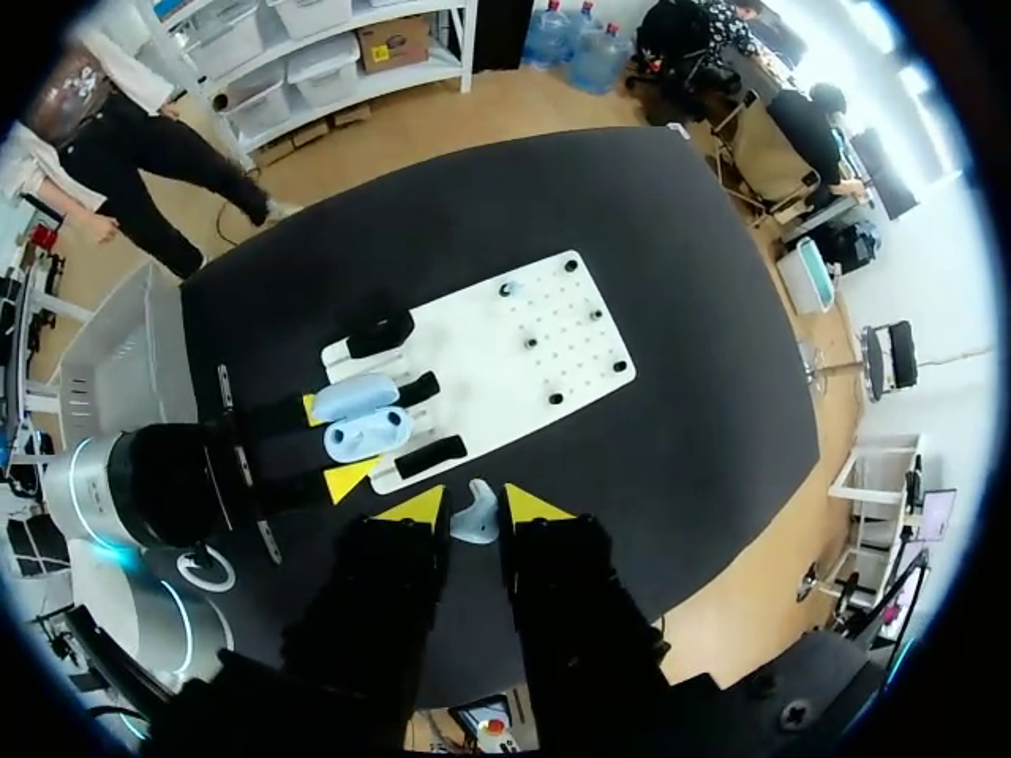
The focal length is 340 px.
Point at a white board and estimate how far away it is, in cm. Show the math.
Position in the image: (471, 335)
Edges: (447, 296), (510, 441)
Size in pixels = sqrt((510 - 447)^2 + (441 - 296)^2) = 158 px
Physical size ≈ 15.7 cm
Depth = focal length * physical size / size in pixels = 340 * 15.7 / 158 = 33.8 cm
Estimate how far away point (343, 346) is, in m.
0.315
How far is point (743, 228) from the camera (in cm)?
40.3
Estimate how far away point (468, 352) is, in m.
0.326
